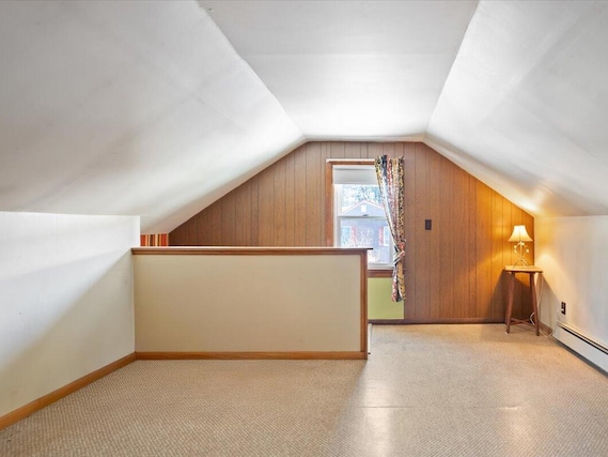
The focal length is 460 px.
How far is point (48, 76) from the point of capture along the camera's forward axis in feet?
5.97

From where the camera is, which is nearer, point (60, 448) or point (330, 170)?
point (60, 448)

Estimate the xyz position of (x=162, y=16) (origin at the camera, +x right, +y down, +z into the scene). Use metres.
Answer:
(-0.56, -0.84, 1.87)

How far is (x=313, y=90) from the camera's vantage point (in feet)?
10.8

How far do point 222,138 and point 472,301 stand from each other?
11.1 feet

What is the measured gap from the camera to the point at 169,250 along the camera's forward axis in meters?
4.05

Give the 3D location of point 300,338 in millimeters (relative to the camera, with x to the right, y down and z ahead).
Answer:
(-27, 949, 4006)

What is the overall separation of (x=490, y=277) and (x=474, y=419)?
282 cm

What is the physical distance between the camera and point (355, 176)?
5396 mm

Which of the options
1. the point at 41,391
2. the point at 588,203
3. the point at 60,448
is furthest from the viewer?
the point at 588,203

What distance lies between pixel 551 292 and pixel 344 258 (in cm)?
229

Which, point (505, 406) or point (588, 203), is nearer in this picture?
point (505, 406)

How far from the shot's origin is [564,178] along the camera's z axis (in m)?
3.26

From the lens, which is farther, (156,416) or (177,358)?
(177,358)

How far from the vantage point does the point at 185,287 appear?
4064 mm

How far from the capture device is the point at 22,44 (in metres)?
1.61

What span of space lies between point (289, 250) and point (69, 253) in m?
1.67

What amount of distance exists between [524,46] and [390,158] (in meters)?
3.30

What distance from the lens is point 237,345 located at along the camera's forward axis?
13.2ft

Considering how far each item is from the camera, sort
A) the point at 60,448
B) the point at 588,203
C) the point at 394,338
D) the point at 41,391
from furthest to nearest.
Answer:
the point at 394,338, the point at 588,203, the point at 41,391, the point at 60,448

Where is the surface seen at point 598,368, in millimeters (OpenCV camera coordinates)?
(2276, 1080, 3522)

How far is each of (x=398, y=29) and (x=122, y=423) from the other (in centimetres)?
264

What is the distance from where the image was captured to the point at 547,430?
8.27 feet
